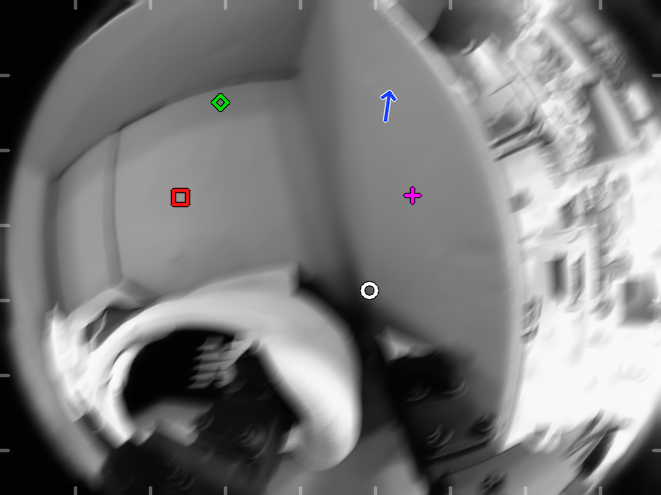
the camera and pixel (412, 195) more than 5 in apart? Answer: no
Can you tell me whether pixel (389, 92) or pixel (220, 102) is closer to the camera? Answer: pixel (389, 92)
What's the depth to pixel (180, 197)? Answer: 5.2 in
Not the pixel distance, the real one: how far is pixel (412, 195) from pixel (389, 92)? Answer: 1.8 in
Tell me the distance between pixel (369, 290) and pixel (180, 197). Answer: 6.5 in
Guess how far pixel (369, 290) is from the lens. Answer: 6.0 in
